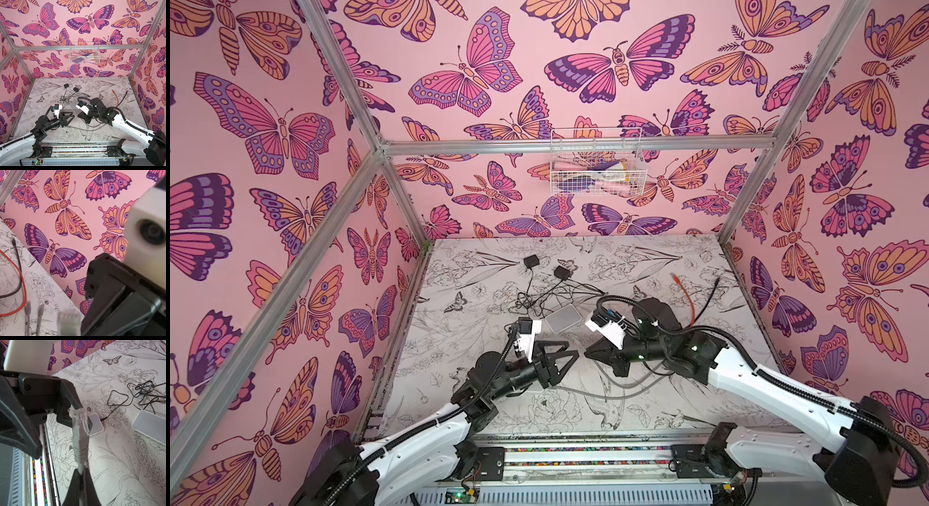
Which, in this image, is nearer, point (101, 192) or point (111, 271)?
point (111, 271)

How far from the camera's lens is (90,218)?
74.0cm

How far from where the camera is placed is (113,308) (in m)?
0.15

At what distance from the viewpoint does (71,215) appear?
758 mm

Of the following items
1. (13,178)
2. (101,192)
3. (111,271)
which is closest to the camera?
(111,271)

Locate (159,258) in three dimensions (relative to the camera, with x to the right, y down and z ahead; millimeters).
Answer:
(48, 4, 119)

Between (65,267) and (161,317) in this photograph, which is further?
(65,267)

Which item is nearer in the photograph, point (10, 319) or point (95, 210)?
point (10, 319)

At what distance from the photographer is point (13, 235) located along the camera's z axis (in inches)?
29.34

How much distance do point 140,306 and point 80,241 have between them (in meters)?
0.62

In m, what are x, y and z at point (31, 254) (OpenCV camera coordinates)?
(-0.230, 0.009, 0.738)

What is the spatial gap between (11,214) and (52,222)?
214 mm

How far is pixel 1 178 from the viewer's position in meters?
0.76

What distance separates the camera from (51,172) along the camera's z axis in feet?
2.55

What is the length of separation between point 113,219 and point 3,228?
0.45 m

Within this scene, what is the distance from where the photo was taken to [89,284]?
192 mm

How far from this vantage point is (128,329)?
13.5 cm

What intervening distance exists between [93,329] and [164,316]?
0.07m

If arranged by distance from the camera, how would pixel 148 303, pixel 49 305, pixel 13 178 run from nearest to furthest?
pixel 148 303 → pixel 49 305 → pixel 13 178

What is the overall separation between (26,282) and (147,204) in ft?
1.65

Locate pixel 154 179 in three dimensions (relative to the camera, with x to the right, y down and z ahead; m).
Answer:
(0.249, -0.241, 0.692)

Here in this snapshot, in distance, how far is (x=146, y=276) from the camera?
16.8 centimetres

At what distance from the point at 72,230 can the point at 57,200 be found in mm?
140
